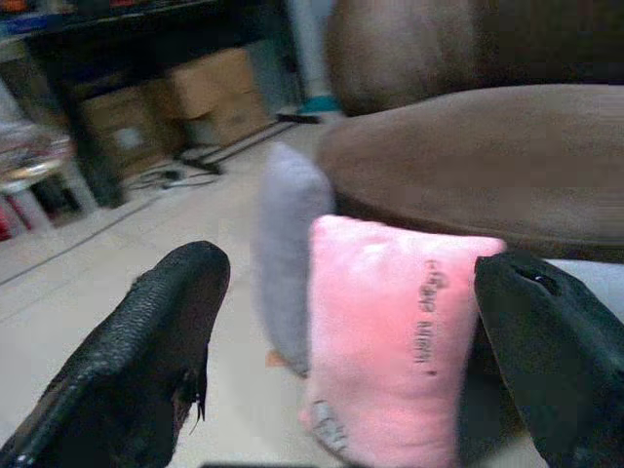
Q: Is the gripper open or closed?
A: The gripper is open.
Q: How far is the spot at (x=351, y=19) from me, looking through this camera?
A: 808 millimetres.
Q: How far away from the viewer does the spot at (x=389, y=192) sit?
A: 564 millimetres.
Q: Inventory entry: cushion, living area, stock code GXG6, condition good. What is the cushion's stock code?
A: The cushion's stock code is GXG6.
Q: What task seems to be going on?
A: Picking up a pink pillow.
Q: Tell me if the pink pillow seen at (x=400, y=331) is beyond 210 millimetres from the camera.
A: Yes.
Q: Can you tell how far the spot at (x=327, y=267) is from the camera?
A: 565 millimetres.
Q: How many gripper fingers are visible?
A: Two gripper fingers are visible.
